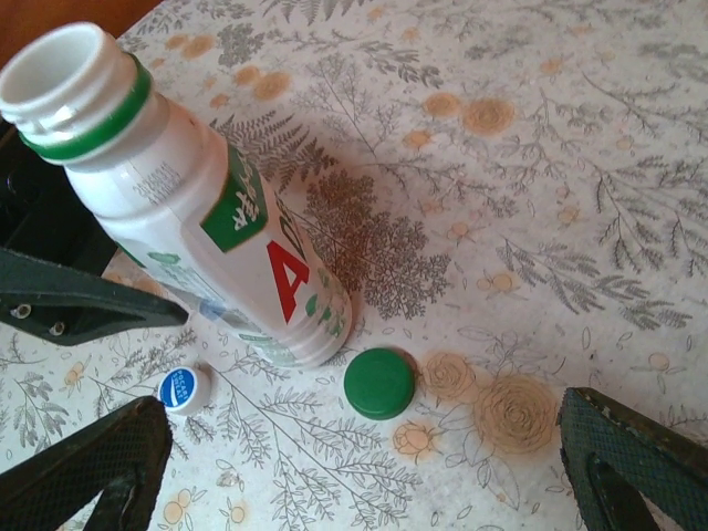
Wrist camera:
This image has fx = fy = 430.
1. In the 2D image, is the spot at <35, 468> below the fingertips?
yes
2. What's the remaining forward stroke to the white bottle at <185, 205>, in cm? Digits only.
6.5
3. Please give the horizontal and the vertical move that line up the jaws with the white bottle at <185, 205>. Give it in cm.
5.9 left, 2.7 up
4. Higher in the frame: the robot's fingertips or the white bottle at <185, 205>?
the white bottle at <185, 205>
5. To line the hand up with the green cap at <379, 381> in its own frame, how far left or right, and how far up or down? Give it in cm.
1.1 right, 9.6 down
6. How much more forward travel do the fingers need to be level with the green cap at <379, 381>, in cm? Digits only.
11.9
